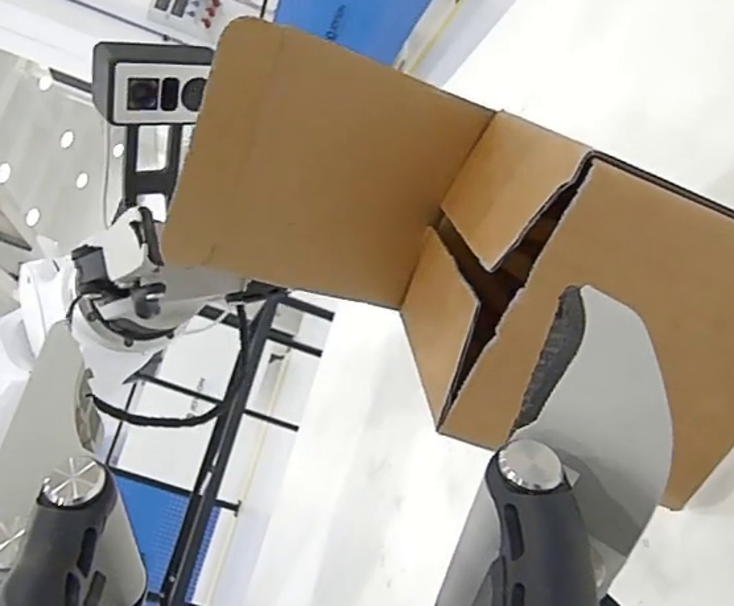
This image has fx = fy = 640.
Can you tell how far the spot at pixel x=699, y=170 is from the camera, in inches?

9.3

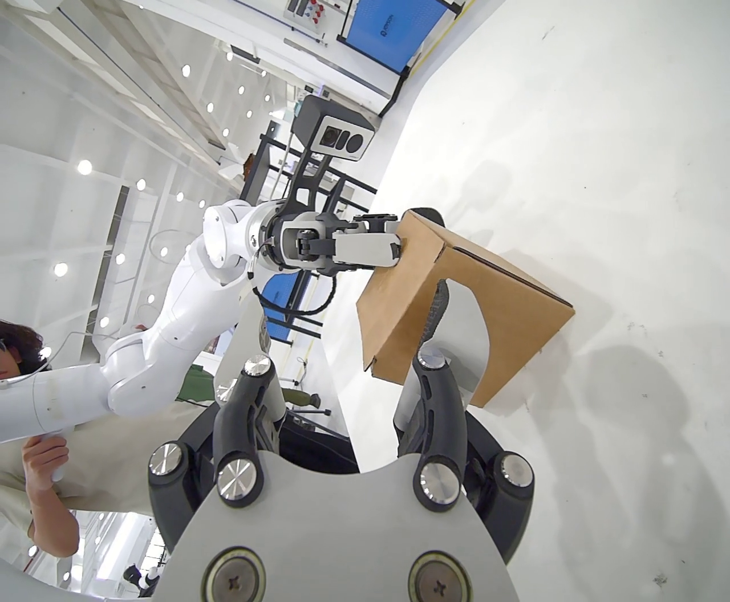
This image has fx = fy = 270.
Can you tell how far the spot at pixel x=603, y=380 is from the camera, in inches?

4.5

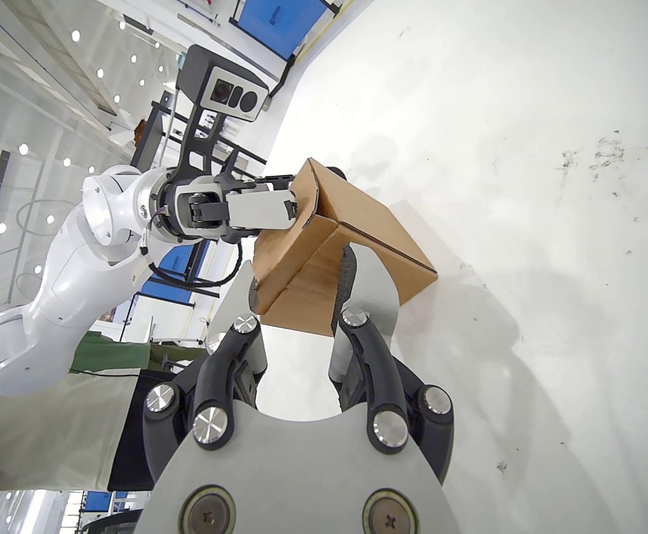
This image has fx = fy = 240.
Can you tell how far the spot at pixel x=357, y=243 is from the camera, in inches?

4.8

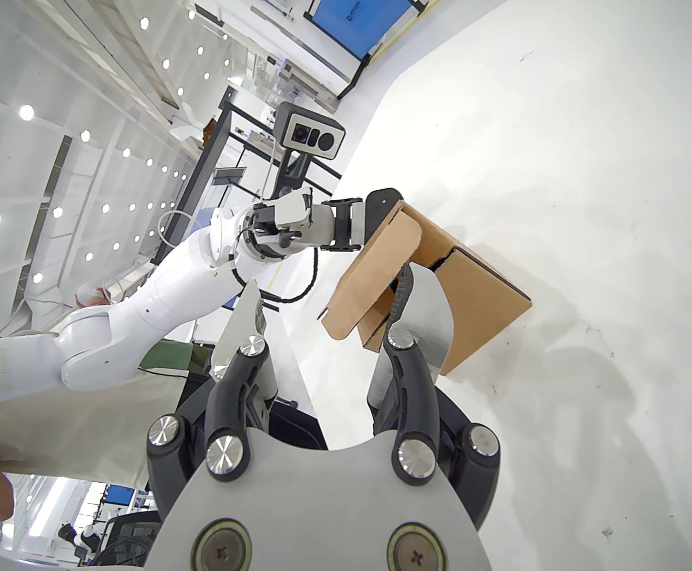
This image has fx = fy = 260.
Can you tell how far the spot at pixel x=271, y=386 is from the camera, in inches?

3.5

